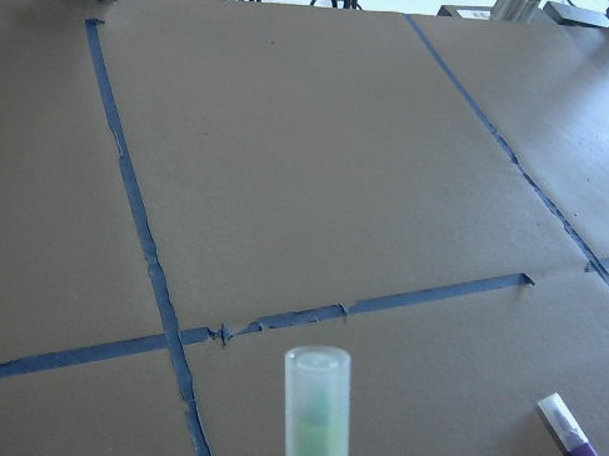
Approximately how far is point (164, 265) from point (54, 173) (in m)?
0.111

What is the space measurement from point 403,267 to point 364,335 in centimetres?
7.9

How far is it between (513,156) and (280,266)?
32.1 cm

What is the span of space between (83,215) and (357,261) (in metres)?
0.206

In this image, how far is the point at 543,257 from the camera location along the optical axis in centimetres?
52.8

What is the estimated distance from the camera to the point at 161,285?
0.386 meters

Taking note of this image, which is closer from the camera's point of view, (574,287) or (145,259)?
(145,259)

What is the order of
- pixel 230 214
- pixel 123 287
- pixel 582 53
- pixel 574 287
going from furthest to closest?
pixel 582 53, pixel 574 287, pixel 230 214, pixel 123 287

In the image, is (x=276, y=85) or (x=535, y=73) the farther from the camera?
(x=535, y=73)

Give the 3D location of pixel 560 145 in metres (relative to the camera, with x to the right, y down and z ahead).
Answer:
(0.286, -0.092, 0.665)

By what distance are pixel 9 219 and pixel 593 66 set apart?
2.572 feet

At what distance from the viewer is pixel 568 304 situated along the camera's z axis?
0.500 metres

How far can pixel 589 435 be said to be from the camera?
41.8 centimetres

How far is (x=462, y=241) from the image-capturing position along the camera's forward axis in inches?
20.02

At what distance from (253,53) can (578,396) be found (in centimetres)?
42.5

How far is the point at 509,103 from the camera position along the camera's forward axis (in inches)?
27.25

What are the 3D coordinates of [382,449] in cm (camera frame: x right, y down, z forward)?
(4.7, 13.6, 36.2)

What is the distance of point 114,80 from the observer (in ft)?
1.644

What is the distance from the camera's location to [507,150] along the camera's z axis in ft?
2.045

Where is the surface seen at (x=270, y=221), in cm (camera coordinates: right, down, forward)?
(-2.6, -0.5, 45.4)

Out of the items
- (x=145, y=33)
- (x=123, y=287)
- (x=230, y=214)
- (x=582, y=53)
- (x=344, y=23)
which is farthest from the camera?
(x=582, y=53)

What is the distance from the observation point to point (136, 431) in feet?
1.052
